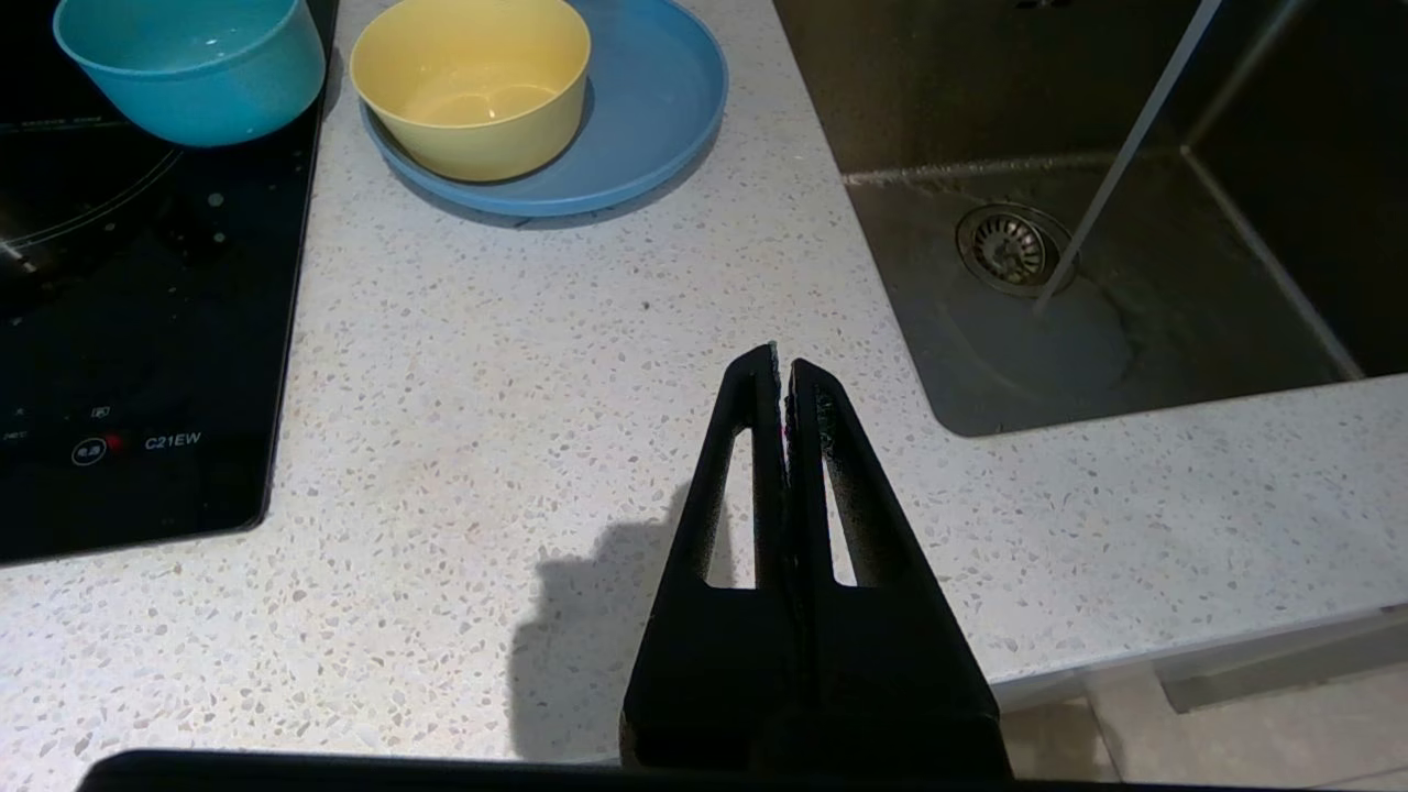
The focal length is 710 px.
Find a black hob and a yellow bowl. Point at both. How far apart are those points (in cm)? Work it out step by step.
Black hob: pixel (149, 227), depth ≈ 34.7 cm
Yellow bowl: pixel (466, 69), depth ≈ 39.6 cm
Gap across the image ≈ 17.5 cm
Depth gap = 39.6 − 34.7 = 4.9 cm
Distance = √(gap across the image² + depth gap²) = √(17.5² + 4.9²) = 18.2 cm
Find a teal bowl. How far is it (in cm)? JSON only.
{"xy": [207, 67], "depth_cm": 32.6}
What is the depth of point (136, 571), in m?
0.266
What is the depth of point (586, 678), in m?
0.255
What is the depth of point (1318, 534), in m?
0.297
